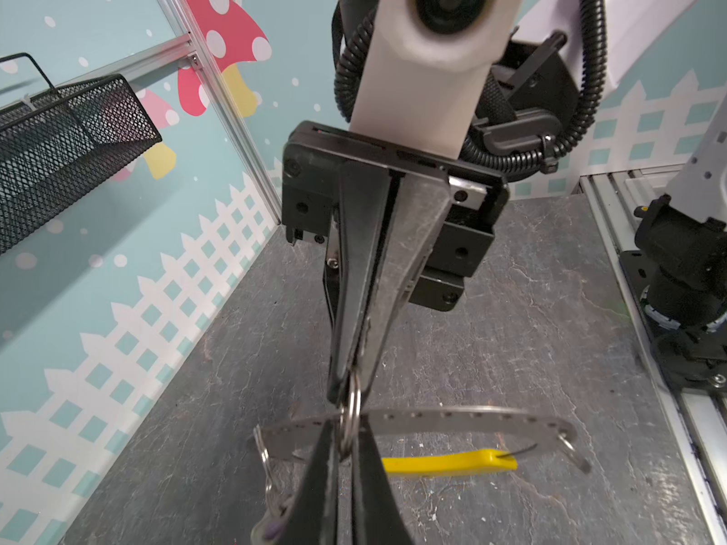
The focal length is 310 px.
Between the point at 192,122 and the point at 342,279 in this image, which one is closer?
the point at 342,279

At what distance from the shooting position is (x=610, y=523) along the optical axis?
11.53 inches

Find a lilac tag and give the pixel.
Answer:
(271, 527)

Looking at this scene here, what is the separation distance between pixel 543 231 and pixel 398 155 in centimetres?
51.1

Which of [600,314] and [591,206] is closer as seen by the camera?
[600,314]

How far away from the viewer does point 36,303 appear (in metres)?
0.411

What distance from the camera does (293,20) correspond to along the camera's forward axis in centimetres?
55.7

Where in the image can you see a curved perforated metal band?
(445, 418)

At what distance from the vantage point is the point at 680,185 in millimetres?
301

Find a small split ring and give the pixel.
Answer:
[353, 412]

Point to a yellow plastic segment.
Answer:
(450, 462)

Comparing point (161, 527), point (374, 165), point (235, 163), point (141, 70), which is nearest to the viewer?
point (374, 165)

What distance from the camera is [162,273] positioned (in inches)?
22.89

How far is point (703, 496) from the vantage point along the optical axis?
0.292m

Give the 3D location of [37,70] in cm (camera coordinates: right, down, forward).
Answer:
(-46.4, -26.8, 39.3)

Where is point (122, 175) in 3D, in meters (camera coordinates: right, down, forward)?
(-0.432, -0.163, 0.511)

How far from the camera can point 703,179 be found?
285 mm

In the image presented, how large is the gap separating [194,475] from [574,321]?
0.556 metres

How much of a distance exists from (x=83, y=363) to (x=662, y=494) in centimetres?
73.8

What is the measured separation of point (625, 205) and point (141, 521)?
0.860 metres

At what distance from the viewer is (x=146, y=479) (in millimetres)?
434
